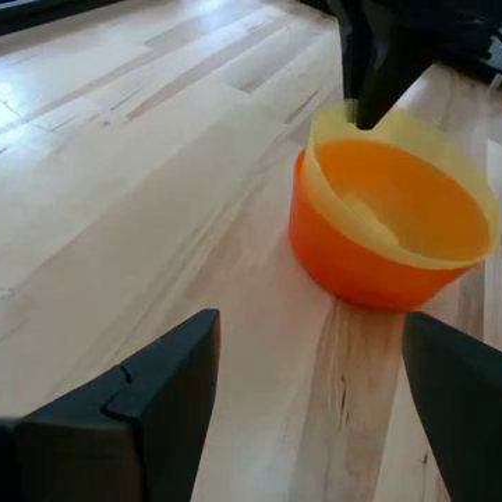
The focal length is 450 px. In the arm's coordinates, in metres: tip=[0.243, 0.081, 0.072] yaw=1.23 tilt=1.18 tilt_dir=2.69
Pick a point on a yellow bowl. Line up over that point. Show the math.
Yellow bowl: at (389, 195)
Where the gripper would land: (244, 476)
Gap right in the picture ≈ 0.079 m
Gap up in the picture ≈ 0.171 m
Picture right, in the arm's axes = (cos(yaw), sin(yaw)) = (cos(1.23), sin(1.23)) = (0.334, 0.942)
Picture up, in the arm's axes = (-sin(yaw), cos(yaw)) = (-0.942, 0.334)
Move = gap right × picture right + gap up × picture up = 0.079 × (0.334, 0.942) + 0.171 × (-0.942, 0.334) = (-0.135, 0.132) m
Goal = tip + move = (0.243, 0.081) + (-0.135, 0.132) = (0.108, 0.213) m
Distance to move = √((-0.135)² + 0.132²) = 0.189 m
Lined up before moving (within 0.02 m)? 0.189 ≥ 0.02, so no
